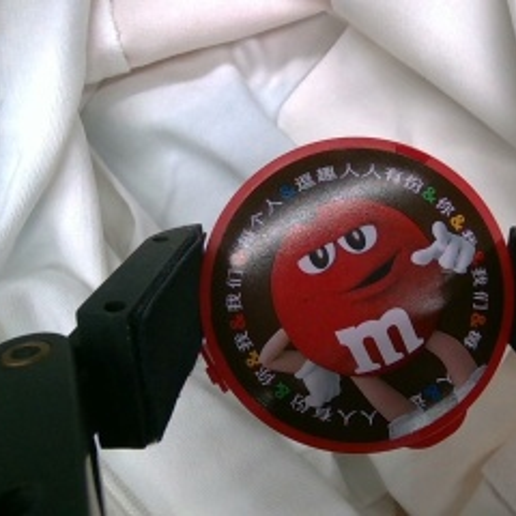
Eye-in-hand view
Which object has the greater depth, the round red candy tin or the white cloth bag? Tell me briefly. the white cloth bag
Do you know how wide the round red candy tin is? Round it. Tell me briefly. Just about 6 centimetres.
